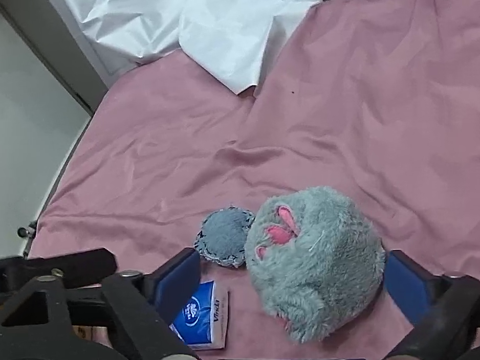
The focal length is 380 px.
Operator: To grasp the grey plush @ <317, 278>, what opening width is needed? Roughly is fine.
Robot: 79 mm
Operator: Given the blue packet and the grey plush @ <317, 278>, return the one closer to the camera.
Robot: The grey plush
